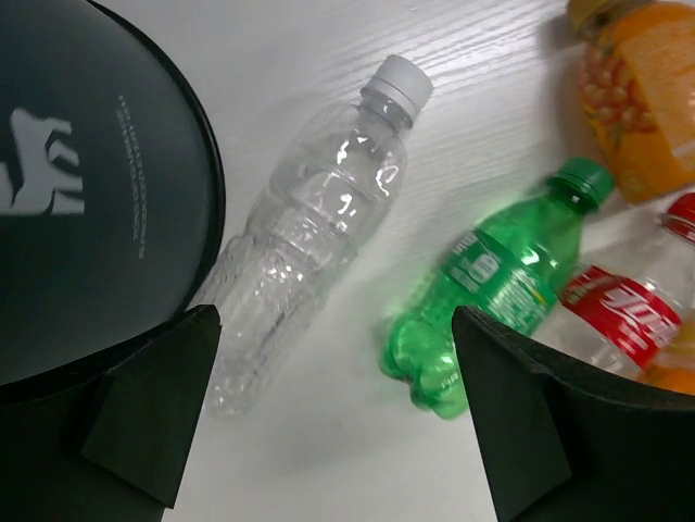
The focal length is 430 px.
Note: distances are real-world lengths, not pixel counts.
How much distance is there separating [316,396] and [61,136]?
211mm

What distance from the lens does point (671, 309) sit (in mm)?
208

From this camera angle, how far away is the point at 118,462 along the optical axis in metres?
0.087

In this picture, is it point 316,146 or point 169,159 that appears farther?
point 316,146

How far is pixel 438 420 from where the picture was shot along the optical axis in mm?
283

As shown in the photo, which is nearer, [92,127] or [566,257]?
[92,127]

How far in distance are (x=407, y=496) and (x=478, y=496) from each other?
0.161 ft

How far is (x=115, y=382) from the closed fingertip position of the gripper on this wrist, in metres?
0.077

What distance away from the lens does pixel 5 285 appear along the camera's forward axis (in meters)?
0.104

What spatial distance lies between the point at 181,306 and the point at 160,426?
15.2cm

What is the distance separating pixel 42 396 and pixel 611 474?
0.296 feet

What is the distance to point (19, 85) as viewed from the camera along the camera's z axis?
10.8cm

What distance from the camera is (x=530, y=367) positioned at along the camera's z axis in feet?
0.290

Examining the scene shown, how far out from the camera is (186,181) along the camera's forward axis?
0.692 ft

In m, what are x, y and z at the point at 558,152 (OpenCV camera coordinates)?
(0.125, -0.069, 0.254)

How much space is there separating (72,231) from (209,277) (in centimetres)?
13.0

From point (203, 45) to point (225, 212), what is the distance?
97 mm

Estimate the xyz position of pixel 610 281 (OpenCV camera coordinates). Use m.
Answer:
(0.137, 0.007, 0.222)

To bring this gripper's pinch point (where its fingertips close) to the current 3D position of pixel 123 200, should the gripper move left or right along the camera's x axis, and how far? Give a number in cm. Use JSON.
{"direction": "left", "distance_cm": 7.6}

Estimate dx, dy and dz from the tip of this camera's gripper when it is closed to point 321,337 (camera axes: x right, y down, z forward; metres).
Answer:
(-0.013, 0.029, 0.124)

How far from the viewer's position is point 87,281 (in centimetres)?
13.7

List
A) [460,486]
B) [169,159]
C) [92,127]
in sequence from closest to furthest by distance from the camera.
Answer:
1. [92,127]
2. [169,159]
3. [460,486]

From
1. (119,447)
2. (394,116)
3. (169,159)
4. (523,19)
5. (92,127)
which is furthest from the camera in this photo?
(523,19)

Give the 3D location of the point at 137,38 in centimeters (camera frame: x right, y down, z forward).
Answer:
(-11.7, -12.5, 23.1)

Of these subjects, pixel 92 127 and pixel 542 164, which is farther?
pixel 542 164

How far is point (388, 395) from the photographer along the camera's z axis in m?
0.280

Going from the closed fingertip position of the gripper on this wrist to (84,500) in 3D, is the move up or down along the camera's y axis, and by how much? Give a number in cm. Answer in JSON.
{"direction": "down", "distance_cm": 2.7}
